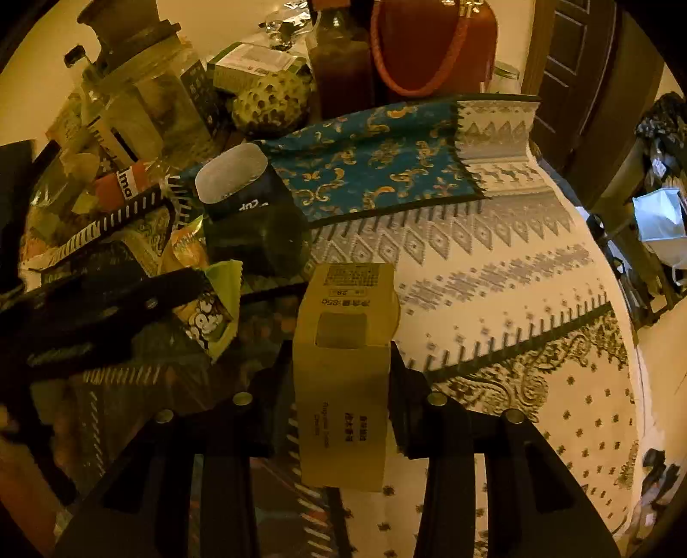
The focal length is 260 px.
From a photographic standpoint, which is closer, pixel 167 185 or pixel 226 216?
pixel 226 216

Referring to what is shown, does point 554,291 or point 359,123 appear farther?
point 359,123

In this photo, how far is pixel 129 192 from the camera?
176 mm

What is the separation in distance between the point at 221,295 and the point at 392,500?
150mm

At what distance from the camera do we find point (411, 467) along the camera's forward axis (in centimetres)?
11.2

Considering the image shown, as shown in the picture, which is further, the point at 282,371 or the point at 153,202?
the point at 153,202

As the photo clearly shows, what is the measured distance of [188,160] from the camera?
0.22m

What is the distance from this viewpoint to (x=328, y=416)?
9.7cm

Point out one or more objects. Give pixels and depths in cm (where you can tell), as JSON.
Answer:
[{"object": "patterned tablecloth", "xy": [515, 301], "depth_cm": 13.9}, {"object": "spiky ball", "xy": [271, 103], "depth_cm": 18.6}, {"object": "small tan cardboard box", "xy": [343, 369], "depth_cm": 9.5}, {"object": "red handbag", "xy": [433, 43]}]

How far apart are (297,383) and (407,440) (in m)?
0.05

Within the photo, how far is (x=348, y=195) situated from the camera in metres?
0.19

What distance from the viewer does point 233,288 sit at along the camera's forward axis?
13.7 cm

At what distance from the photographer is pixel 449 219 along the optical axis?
0.556 ft

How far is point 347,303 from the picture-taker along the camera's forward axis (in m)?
0.11

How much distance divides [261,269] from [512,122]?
0.762 feet

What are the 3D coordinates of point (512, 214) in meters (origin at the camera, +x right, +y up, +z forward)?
(0.136, 0.053, 0.166)

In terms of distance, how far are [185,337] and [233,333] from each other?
0.152 ft

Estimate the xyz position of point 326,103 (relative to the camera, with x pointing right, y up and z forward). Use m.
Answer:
(-0.009, 0.174, 0.212)
